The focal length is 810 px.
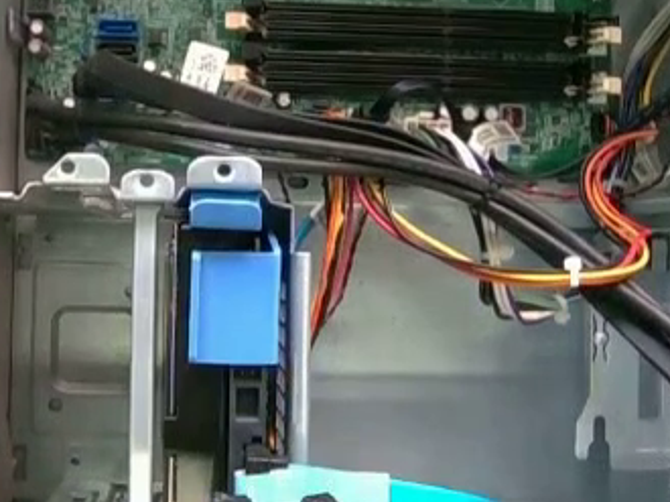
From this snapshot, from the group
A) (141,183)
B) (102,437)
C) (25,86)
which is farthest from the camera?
(102,437)

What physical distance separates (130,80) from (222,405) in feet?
0.389

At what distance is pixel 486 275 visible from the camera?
26.3cm

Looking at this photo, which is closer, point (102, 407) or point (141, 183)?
point (141, 183)

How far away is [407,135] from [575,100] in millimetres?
105

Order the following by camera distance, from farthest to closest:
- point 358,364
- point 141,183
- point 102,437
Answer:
point 358,364
point 102,437
point 141,183

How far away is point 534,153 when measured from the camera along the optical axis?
0.347 metres

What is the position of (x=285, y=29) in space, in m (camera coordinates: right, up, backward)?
(-0.020, 0.089, -0.320)

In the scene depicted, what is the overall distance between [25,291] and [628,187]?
0.833ft

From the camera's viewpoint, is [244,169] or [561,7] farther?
[561,7]

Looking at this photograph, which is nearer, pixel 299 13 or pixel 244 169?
pixel 244 169

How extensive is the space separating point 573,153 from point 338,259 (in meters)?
0.128

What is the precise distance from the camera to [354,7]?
1.066 feet

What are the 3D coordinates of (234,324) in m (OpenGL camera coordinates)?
(-0.024, -0.017, -0.186)

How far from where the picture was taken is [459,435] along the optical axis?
1.185 ft

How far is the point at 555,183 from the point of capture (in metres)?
0.349

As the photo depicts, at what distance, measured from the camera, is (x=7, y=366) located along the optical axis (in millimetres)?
309

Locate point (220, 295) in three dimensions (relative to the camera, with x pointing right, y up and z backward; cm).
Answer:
(-2.7, -1.0, -18.6)

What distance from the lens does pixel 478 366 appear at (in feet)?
1.190

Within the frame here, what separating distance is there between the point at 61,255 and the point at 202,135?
11.0cm

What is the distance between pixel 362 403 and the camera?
1.158 ft

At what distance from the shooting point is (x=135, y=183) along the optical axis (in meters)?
0.182

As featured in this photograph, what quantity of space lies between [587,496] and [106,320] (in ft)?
0.726
